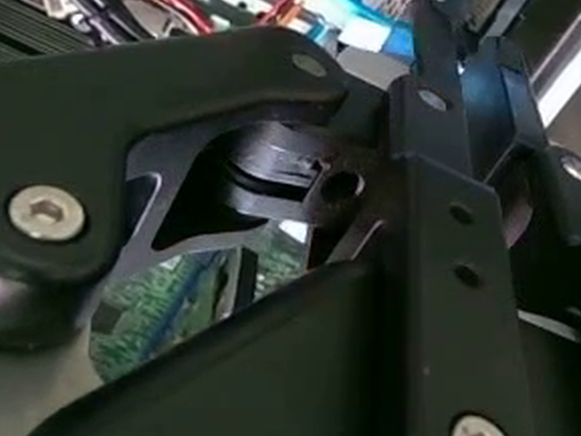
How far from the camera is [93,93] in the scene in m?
0.09

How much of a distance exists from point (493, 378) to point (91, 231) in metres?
0.04

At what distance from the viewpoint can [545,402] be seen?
0.08 meters

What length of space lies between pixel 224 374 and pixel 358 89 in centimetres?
5.9

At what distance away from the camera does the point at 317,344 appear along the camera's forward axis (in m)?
0.08

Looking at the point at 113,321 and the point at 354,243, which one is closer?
the point at 354,243

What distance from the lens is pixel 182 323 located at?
0.41 metres

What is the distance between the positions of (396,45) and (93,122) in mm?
90

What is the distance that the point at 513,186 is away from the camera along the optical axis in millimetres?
123

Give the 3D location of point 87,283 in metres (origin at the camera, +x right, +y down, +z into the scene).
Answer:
(-0.017, 0.005, 0.073)

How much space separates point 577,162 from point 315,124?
0.04 m

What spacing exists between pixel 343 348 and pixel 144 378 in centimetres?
1.9

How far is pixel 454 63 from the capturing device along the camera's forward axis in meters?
0.13

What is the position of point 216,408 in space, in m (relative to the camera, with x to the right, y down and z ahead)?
(-0.006, 0.016, 0.070)

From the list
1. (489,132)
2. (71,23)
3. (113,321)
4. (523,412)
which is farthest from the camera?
(113,321)

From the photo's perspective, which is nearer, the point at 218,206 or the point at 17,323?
the point at 17,323

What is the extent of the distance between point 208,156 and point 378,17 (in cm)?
7.3

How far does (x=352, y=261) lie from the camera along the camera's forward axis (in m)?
0.09

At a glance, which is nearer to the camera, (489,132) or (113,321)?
(489,132)

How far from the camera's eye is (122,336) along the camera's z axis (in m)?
0.45

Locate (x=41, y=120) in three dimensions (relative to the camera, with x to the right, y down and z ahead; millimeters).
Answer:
(-25, -10, 84)

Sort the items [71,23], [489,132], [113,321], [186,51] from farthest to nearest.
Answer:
1. [113,321]
2. [71,23]
3. [489,132]
4. [186,51]

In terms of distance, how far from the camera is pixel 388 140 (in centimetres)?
10.8
